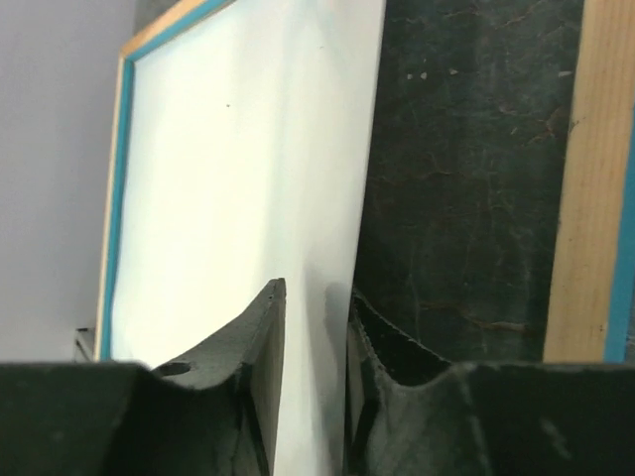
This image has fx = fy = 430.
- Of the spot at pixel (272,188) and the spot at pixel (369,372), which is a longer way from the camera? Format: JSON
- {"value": "spot at pixel (272,188)"}
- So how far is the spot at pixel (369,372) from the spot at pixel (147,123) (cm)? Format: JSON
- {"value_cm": 37.6}
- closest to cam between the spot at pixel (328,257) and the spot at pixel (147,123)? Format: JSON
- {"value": "spot at pixel (328,257)"}
